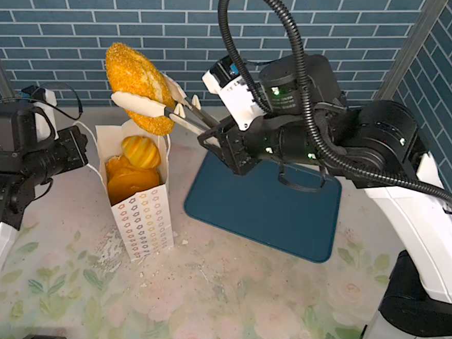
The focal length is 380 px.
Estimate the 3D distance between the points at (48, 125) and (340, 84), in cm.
97.9
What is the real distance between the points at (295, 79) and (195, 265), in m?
0.641
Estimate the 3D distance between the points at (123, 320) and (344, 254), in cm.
54.5
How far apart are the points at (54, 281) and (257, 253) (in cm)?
48.7
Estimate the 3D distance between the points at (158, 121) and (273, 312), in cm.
51.6
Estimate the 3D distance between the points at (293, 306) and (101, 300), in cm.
43.0
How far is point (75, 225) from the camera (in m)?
0.981
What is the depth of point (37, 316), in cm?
83.6
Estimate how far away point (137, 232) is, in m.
0.800
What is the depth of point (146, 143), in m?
0.843
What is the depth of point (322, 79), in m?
0.376
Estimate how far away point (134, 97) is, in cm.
60.7
